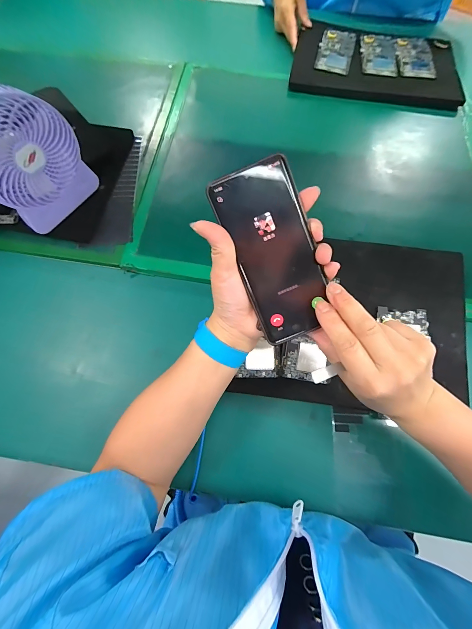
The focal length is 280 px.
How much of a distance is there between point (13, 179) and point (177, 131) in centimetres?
29.9

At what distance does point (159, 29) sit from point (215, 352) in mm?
1339

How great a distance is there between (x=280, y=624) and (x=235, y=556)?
0.192ft

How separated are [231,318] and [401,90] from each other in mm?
613

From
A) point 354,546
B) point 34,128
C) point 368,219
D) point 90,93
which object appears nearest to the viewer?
point 354,546

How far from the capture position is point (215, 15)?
1.067 metres

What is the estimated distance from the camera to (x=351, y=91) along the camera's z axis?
556 mm

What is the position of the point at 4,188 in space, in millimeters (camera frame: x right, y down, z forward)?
(-306, -166, 365)

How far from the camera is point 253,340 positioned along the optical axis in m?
0.295

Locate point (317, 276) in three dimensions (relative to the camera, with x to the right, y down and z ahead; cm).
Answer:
(7.7, -3.6, 26.1)

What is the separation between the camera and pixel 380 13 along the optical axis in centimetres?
65.4

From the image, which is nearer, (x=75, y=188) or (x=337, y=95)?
(x=75, y=188)

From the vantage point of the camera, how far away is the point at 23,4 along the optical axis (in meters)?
0.693

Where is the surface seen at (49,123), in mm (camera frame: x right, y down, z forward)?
(-244, -249, 360)

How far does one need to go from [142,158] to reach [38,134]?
18.0 centimetres

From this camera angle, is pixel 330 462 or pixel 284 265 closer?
pixel 284 265

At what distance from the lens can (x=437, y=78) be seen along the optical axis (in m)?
0.544

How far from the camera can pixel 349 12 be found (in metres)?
0.663

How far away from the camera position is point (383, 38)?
0.595 metres

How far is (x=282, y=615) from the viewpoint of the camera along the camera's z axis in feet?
0.592

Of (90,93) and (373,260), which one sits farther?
(90,93)

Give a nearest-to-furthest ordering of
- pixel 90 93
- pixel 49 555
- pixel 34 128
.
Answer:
pixel 49 555 < pixel 34 128 < pixel 90 93

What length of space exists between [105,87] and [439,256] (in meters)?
1.270
